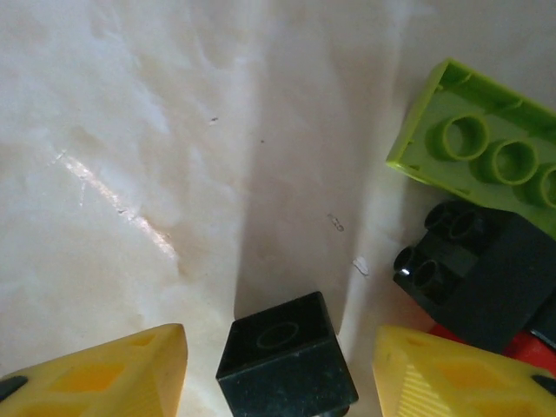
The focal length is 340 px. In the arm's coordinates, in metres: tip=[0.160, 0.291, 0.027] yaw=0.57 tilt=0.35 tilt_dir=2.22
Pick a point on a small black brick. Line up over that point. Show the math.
Small black brick: pixel (286, 368)
Spot straight below the gripper: (280, 341)
Offset right in the picture ≈ 0.001 m
Offset up in the picture ≈ 0.000 m
Picture right, in the arm's axes = (cos(yaw), sin(yaw)) = (cos(0.57), sin(0.57)) = (0.842, 0.540)
Picture up, in the arm's axes = (-sin(yaw), cos(yaw)) = (-0.540, 0.842)
Move = offset right · picture right + offset up · picture up = 0.001 · (0.842, 0.540) + 0.000 · (-0.540, 0.842) = (0.001, 0.001) m
Goal = tip + move = (0.160, 0.291) + (0.001, 0.001) = (0.161, 0.292) m
Length of the move = √(0.001² + 0.001²) = 0.001 m
Lined up to begin with (within 0.02 m)? 0.001 < 0.02, so yes
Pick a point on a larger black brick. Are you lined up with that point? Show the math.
Larger black brick: pixel (490, 269)
Spot straight below the gripper: (280, 341)
Offset right in the picture ≈ 0.049 m
Offset up in the picture ≈ 0.023 m
Picture right, in the arm's axes = (cos(yaw), sin(yaw)) = (cos(0.57), sin(0.57)) = (0.842, 0.540)
Picture up, in the arm's axes = (-sin(yaw), cos(yaw)) = (-0.540, 0.842)
Move = offset right · picture right + offset up · picture up = 0.049 · (0.842, 0.540) + 0.023 · (-0.540, 0.842) = (0.029, 0.046) m
Goal = tip + move = (0.160, 0.291) + (0.029, 0.046) = (0.189, 0.337) m
Length of the move = √(0.029² + 0.046²) = 0.054 m
Lined up (within 0.02 m)? 0.054 ≥ 0.02, so no
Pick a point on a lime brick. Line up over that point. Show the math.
Lime brick: pixel (486, 148)
Spot straight below the gripper: (280, 341)
Offset right in the picture ≈ 0.060 m
Offset up in the picture ≈ 0.052 m
Picture right, in the arm's axes = (cos(yaw), sin(yaw)) = (cos(0.57), sin(0.57)) = (0.842, 0.540)
Picture up, in the arm's axes = (-sin(yaw), cos(yaw)) = (-0.540, 0.842)
Move = offset right · picture right + offset up · picture up = 0.060 · (0.842, 0.540) + 0.052 · (-0.540, 0.842) = (0.022, 0.076) m
Goal = tip + move = (0.160, 0.291) + (0.022, 0.076) = (0.182, 0.367) m
Length of the move = √(0.022² + 0.076²) = 0.079 m
Lined up to begin with (within 0.02 m)? 0.079 ≥ 0.02, so no
